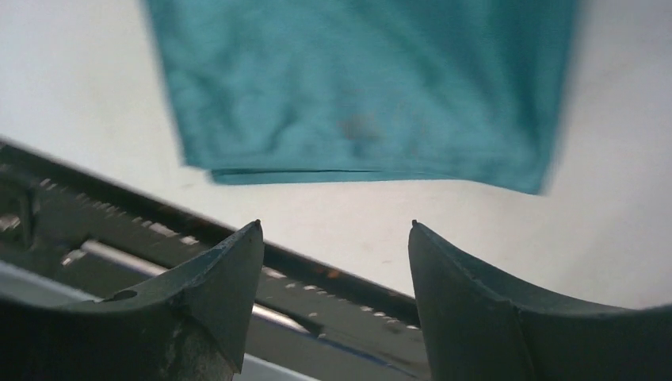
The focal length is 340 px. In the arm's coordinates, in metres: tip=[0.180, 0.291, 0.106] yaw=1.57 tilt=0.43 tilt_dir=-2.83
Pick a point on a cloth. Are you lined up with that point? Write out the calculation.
Cloth: at (330, 90)
Where the gripper would land: (355, 150)
Error right in the image ≈ -0.017 m
Error up in the image ≈ 0.039 m
Image right, in the arm's axes = (cos(yaw), sin(yaw)) = (cos(1.57), sin(1.57)) = (0.001, 1.000)
Image up, in the arm's axes = (-sin(yaw), cos(yaw)) = (-1.000, 0.001)
Move = error right × image right + error up × image up = -0.017 × (0.001, 1.000) + 0.039 × (-1.000, 0.001) = (-0.039, -0.017) m
New position = tip + move = (0.180, 0.291) + (-0.039, -0.017) = (0.141, 0.274) m
Length of the move = √((-0.039)² + (-0.017)²) = 0.043 m
Lined up (within 0.02 m)? 0.043 ≥ 0.02, so no
